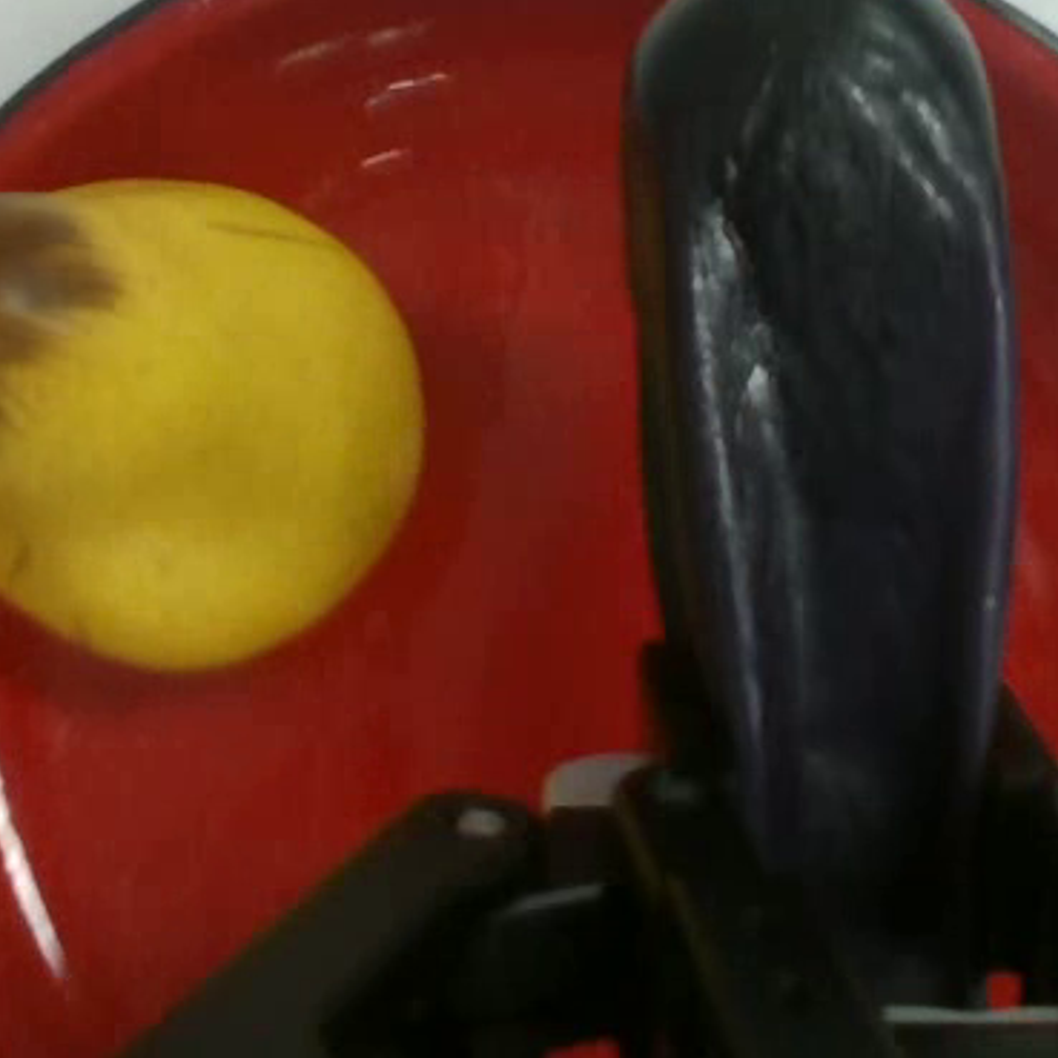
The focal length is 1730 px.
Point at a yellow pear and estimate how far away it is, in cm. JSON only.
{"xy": [156, 431], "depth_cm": 22.7}
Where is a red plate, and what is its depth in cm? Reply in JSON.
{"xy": [529, 569], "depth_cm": 28.8}
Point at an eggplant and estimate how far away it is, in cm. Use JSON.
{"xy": [832, 399], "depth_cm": 14.7}
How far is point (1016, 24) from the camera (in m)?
0.262
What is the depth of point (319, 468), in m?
0.242
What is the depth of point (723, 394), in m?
0.147
